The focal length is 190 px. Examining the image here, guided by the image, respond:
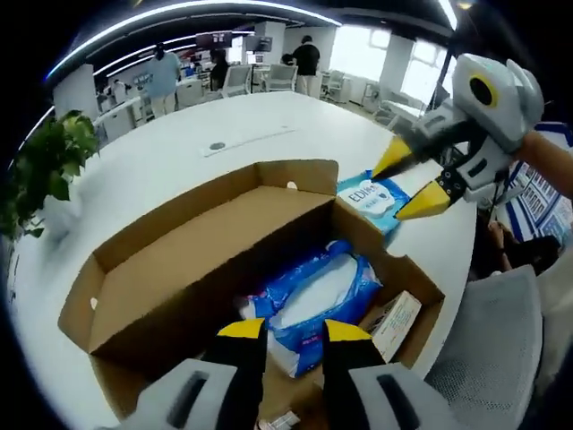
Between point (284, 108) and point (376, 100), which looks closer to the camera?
point (284, 108)

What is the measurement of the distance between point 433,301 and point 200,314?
217 millimetres

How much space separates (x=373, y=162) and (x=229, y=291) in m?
0.451

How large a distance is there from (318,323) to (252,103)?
0.866 metres

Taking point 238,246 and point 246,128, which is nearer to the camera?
point 238,246

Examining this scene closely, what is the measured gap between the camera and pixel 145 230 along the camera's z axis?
0.636 ft

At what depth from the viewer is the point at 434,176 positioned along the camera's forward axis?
474 millimetres

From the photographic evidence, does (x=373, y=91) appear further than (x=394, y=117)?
Yes

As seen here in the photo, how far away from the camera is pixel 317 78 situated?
2591mm

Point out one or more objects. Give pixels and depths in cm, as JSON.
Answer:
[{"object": "blue-and-white soft pack", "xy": [313, 300], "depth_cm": 16.2}, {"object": "white round table", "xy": [179, 152], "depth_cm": 38.1}, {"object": "narrow white carton", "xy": [394, 324], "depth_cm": 13.6}]

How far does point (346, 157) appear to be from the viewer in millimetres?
427

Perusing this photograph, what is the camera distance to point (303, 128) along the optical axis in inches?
20.27

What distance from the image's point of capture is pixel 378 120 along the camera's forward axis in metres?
1.996

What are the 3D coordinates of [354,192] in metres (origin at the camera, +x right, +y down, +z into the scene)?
(0.095, -0.066, 0.286)

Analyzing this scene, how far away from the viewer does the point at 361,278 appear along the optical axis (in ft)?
0.554

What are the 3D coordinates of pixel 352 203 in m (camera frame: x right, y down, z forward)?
(0.083, -0.044, 0.265)

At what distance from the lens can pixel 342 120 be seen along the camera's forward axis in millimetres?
628

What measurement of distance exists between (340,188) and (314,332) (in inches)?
8.68
